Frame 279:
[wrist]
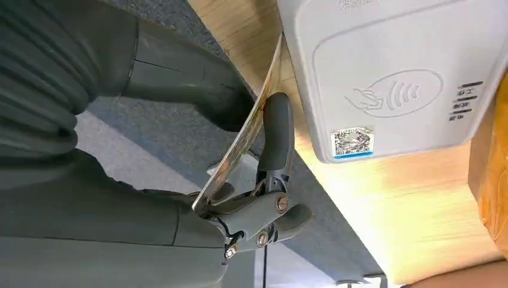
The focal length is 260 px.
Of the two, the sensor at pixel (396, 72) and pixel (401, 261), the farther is pixel (401, 261).
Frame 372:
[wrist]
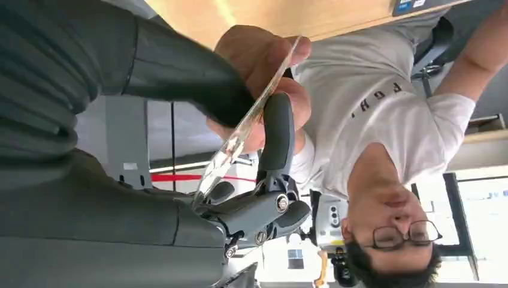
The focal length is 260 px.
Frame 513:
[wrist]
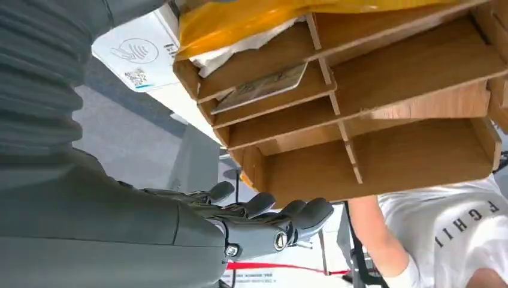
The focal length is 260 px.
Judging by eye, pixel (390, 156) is twenty-four centimetres from the camera.
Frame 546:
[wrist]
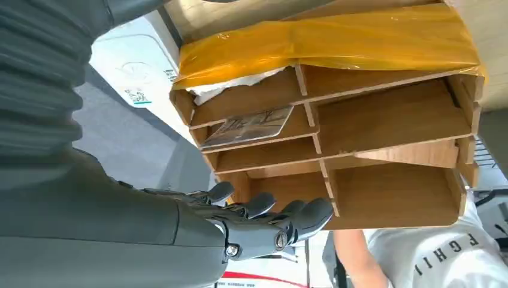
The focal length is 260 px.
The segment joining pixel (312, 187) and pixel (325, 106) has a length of nine centimetres.
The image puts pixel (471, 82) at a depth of sixteen centimetres.
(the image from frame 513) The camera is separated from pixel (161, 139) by two hundred centimetres.
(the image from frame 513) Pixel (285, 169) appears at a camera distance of twenty-eight centimetres.
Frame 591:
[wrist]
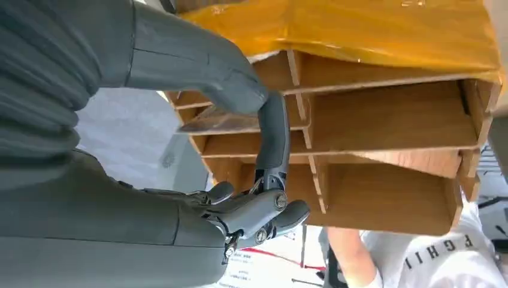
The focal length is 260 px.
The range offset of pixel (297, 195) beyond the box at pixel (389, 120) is eight centimetres.
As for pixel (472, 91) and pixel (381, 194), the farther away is pixel (381, 194).
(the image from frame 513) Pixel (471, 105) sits nineteen centimetres from the camera.
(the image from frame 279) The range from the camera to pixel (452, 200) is twenty-five centimetres.
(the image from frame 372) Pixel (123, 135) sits one hundred seventeen centimetres from the camera.
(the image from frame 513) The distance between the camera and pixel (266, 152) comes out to thirty centimetres.
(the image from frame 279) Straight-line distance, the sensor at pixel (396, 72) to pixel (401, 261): thirty-seven centimetres.
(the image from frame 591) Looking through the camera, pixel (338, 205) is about twenty-four centimetres away.
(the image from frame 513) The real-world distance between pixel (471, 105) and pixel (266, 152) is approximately eighteen centimetres.
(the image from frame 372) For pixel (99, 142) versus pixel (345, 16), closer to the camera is pixel (345, 16).
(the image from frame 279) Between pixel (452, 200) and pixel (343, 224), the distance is two hundred three centimetres.
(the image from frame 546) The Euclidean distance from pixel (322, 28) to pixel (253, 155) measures twelve centimetres.
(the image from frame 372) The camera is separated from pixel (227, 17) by forty-two centimetres.
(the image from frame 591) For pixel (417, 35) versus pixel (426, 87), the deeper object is pixel (426, 87).
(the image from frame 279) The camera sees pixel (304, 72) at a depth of twelve centimetres.
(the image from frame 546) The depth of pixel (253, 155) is twenty-four centimetres.
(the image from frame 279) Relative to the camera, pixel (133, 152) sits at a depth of one hundred fifty-three centimetres.
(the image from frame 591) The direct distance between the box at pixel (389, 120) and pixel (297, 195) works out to twelve centimetres.
